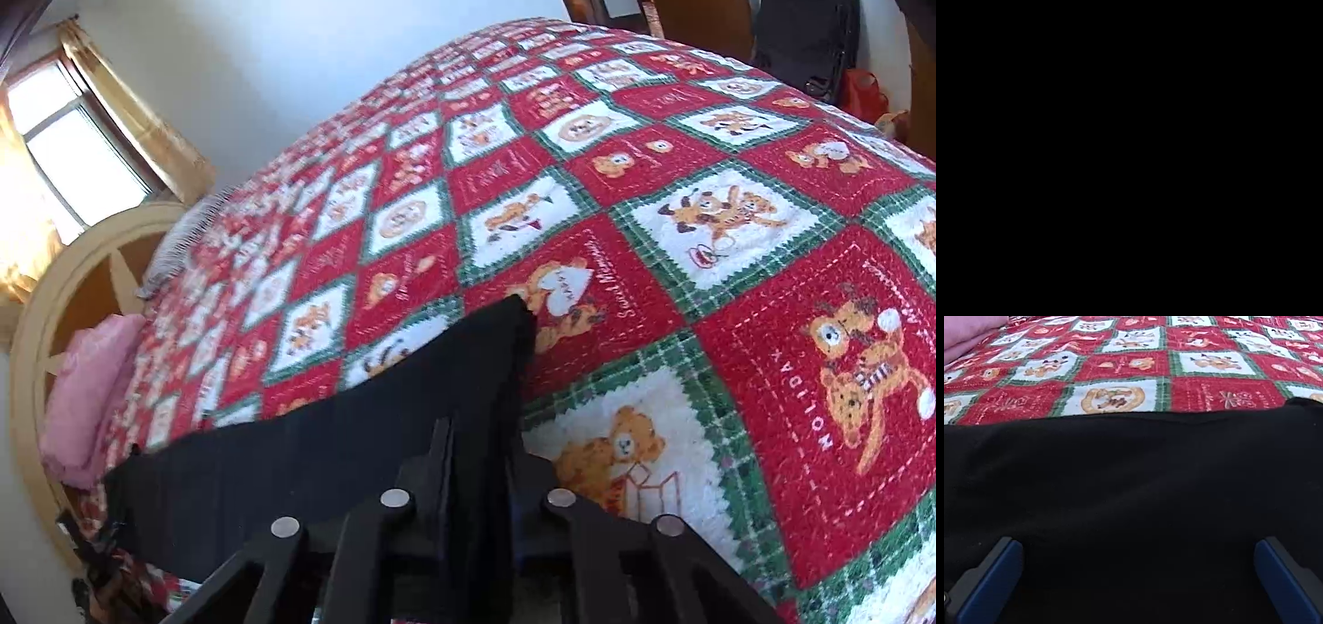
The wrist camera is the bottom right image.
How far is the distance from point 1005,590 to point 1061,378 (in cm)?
22.6

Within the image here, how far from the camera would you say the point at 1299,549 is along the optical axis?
0.098 meters

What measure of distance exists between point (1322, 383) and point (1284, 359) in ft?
0.236

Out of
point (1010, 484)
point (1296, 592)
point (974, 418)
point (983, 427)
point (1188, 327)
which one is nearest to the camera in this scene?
point (1296, 592)

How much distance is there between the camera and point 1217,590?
0.095m

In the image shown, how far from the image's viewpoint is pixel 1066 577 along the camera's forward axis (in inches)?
3.99

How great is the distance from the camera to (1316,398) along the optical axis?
20.7 centimetres

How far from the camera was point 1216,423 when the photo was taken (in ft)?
0.482

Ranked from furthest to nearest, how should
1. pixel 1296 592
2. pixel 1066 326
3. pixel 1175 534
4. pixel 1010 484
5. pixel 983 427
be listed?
pixel 1066 326
pixel 983 427
pixel 1010 484
pixel 1175 534
pixel 1296 592

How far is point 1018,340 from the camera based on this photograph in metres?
0.469

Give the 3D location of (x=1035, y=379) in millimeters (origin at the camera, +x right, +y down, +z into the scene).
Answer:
(-105, -96, 272)

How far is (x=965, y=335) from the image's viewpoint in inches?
18.32

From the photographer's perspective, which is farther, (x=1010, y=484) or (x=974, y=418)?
(x=974, y=418)

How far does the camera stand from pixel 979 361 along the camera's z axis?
1.251 ft

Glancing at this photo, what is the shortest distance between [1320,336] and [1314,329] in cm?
5.8

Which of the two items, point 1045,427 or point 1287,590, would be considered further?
point 1045,427

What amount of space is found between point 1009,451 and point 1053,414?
7.9 cm

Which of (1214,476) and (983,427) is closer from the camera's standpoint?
(1214,476)

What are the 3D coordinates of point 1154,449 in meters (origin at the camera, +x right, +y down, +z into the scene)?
(0.010, -0.010, 0.137)

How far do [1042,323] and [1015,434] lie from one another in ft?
1.819

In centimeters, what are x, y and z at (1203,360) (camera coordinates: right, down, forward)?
(7.7, -12.1, 28.1)

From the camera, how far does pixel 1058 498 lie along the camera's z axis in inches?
4.88

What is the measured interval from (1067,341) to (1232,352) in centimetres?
26.0
